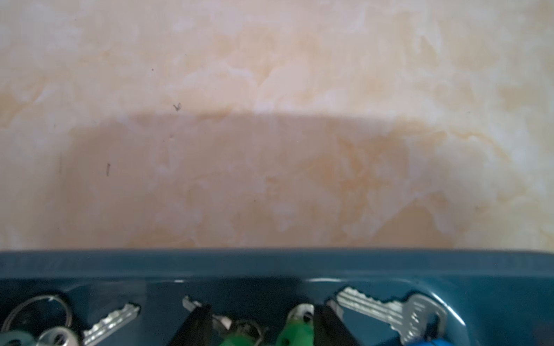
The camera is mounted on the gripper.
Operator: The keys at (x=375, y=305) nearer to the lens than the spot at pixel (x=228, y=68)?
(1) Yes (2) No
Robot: (1) Yes
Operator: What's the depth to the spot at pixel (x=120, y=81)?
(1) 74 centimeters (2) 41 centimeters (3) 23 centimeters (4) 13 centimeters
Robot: (4) 13 centimeters
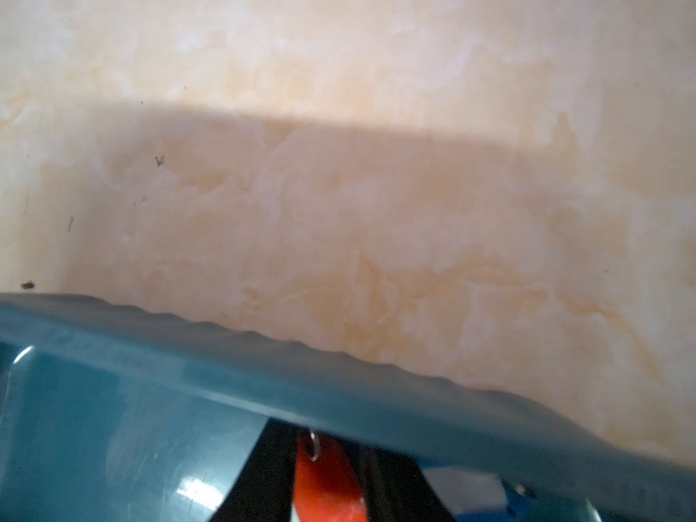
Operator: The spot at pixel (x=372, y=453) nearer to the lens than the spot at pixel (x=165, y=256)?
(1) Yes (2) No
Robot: (1) Yes
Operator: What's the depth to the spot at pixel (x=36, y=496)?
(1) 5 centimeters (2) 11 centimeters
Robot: (2) 11 centimeters
